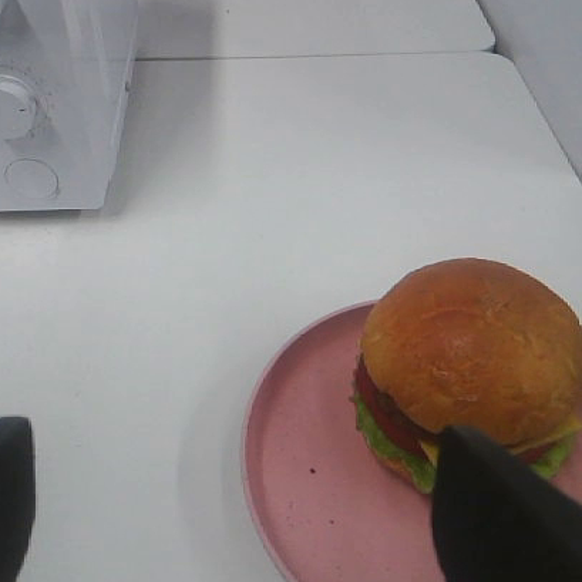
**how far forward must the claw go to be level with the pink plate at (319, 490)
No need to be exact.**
21 cm

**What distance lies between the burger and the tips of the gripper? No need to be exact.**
23 cm

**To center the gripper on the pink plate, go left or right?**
Right

